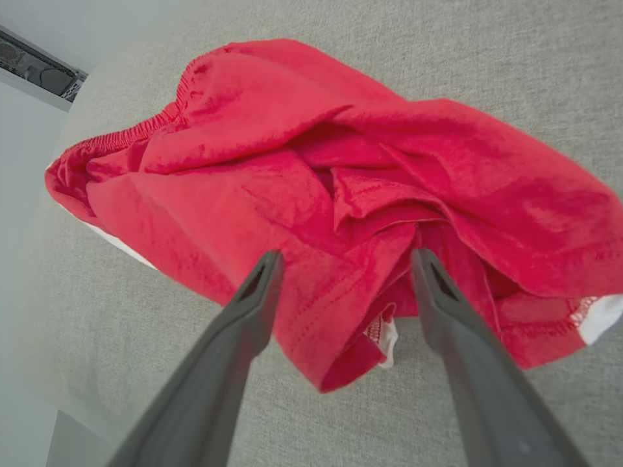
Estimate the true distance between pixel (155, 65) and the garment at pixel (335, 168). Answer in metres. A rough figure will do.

Roughly 0.30 metres.

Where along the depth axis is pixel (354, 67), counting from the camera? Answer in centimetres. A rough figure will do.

I'd say 20 centimetres.

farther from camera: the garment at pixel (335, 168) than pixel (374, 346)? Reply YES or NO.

YES

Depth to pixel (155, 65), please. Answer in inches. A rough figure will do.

Maybe 14 inches.

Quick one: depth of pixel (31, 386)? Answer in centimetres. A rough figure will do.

Looks like 38 centimetres.

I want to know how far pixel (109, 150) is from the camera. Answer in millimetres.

It's 252 millimetres away.

